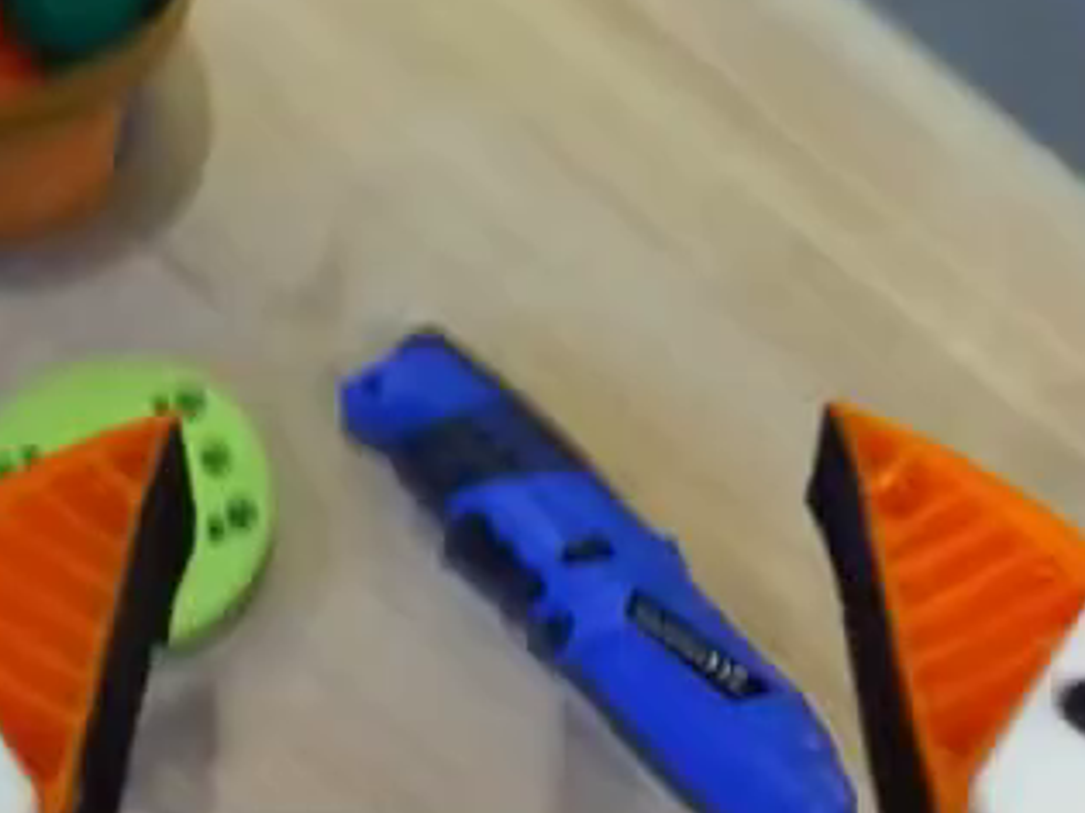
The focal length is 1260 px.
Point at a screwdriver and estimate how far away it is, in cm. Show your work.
Pixel: (594, 583)
Edges: (558, 674), (680, 552)
Size in the image = √((680 − 558)² + (674 − 552)²) = 173 px
Real size ≈ 5.4 cm
Distance = focal length × real size / size in the image = 1260 × 5.4 / 173 = 39.3 cm
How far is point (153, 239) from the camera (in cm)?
42.5
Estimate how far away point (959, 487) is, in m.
0.159
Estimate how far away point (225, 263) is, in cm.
43.0
